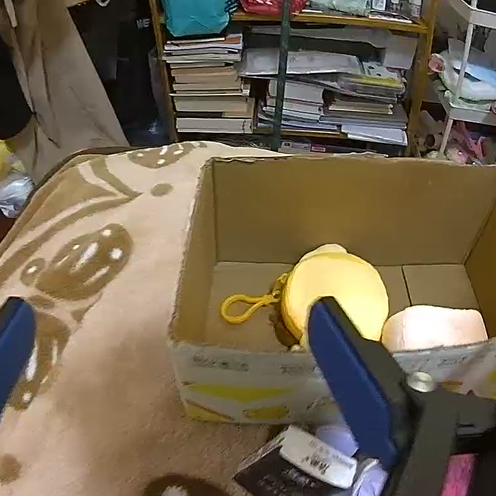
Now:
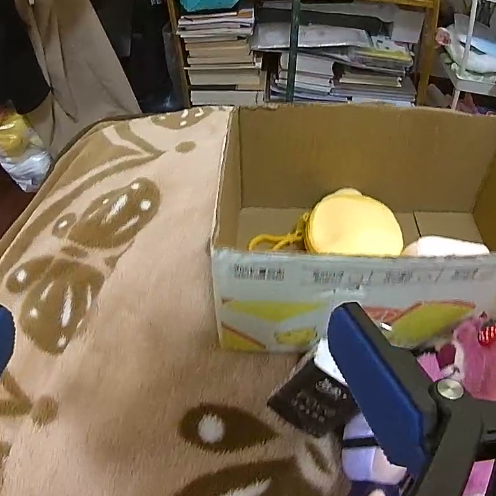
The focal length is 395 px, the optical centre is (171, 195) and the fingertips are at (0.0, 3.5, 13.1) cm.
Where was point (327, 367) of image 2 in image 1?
[294, 458]
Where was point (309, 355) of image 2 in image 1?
[276, 442]
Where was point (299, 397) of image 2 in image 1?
[266, 479]
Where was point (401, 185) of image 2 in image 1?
[390, 239]
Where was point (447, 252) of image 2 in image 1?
[434, 341]
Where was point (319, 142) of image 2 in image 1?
[301, 194]
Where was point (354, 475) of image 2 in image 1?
out of view
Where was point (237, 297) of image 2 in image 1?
[200, 381]
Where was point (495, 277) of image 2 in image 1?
[485, 359]
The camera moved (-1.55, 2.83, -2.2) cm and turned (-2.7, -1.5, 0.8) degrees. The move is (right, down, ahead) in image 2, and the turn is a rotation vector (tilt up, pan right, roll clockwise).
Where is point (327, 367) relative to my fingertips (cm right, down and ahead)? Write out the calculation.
Match in image 1: (294, 458)
Lens distortion: too large to triangulate
Depth ≈ 17.5 cm
Right of the camera ≈ 7.9 cm
Down from the camera ≈ 8.7 cm
Offset = (right, down, depth) - fingertips = (7.9, 8.7, 17.5) - (0.0, 3.5, 13.1) = (7.9, 5.2, 4.4) cm
Is that point where the fingertips would close? no
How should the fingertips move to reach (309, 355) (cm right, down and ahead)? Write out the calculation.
Match in image 1: (276, 442)
Lens distortion: too large to triangulate
Depth ≈ 19.1 cm
Right of the camera ≈ 7.4 cm
Down from the camera ≈ 8.6 cm
Offset = (right, down, depth) - fingertips = (7.4, 8.6, 19.1) - (0.0, 3.5, 13.1) = (7.4, 5.1, 6.0) cm
Is that point where the fingertips would close? no
